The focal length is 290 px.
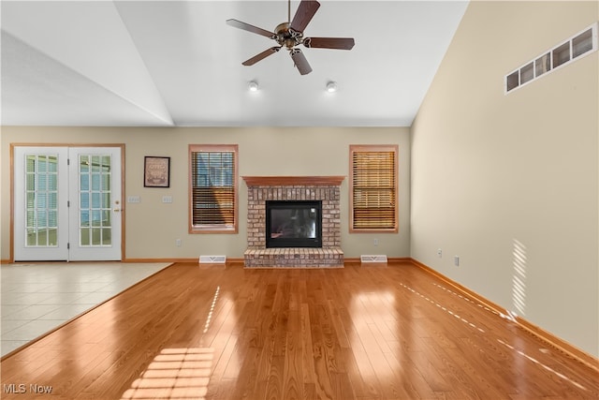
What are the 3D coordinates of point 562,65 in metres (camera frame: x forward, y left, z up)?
(2.32, -2.07, 1.06)

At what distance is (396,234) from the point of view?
5.60 metres

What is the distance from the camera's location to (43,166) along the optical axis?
549cm

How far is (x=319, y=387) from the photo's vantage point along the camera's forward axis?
181 centimetres

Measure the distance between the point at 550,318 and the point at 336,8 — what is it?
3.86m

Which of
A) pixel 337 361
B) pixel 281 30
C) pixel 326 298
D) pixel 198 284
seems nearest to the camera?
pixel 337 361

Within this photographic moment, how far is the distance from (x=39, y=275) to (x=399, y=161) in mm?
6303

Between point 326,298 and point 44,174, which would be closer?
point 326,298

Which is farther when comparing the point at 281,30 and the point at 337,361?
the point at 281,30

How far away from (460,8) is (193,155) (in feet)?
15.4

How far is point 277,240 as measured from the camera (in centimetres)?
561

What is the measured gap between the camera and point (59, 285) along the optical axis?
404cm

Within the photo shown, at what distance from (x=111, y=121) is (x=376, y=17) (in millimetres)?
4573

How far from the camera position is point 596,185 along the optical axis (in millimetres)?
2055

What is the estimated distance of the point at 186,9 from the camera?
3568 mm

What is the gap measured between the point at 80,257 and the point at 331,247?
4710 mm

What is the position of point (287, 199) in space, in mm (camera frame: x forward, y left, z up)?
(5543, 220, 18)

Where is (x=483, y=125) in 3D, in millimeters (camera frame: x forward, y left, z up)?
(3332, -2083, 848)

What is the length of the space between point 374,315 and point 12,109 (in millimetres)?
5969

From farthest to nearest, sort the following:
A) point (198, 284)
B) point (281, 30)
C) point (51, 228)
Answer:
1. point (51, 228)
2. point (198, 284)
3. point (281, 30)

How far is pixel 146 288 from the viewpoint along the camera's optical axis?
3930 mm

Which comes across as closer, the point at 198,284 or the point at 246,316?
the point at 246,316

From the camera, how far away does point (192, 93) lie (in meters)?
4.75
